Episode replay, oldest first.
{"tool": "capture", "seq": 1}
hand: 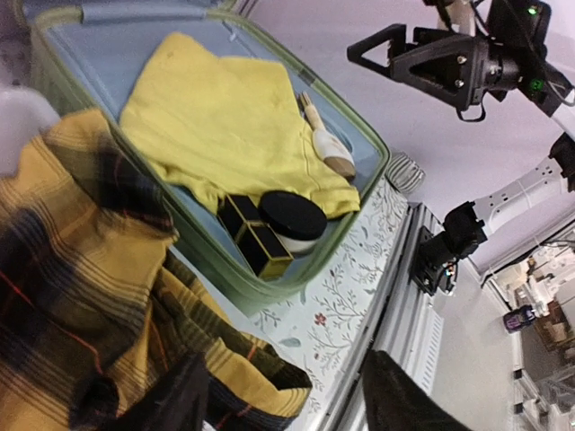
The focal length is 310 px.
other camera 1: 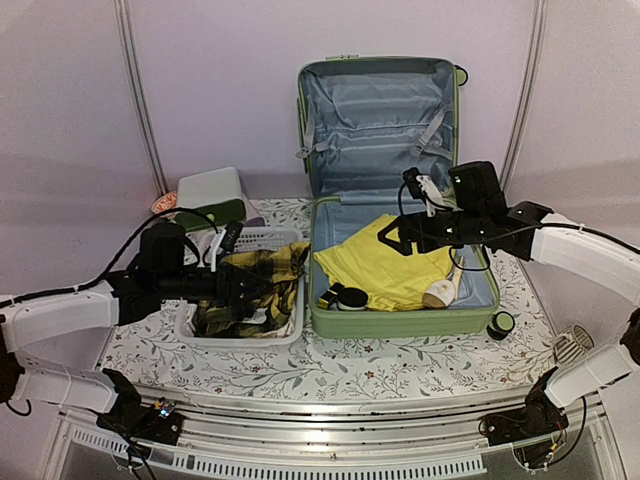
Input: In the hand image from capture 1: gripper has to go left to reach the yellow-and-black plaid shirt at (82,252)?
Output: yes
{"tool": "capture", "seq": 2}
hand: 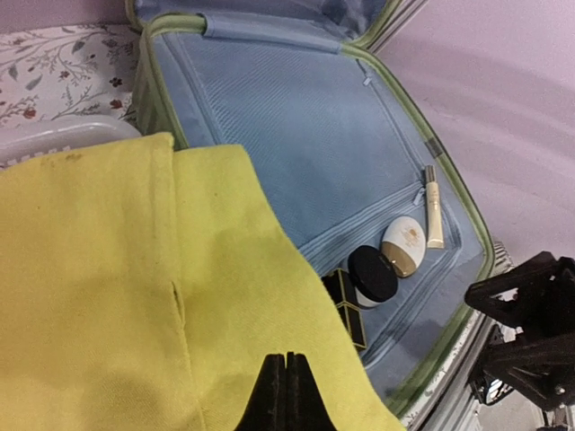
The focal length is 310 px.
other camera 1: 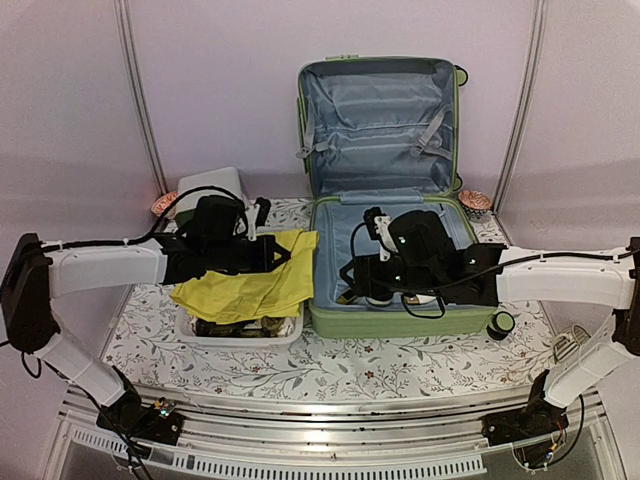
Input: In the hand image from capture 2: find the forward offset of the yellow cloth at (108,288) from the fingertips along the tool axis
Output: 0.033m
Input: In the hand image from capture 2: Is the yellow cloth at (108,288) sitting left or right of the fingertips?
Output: left
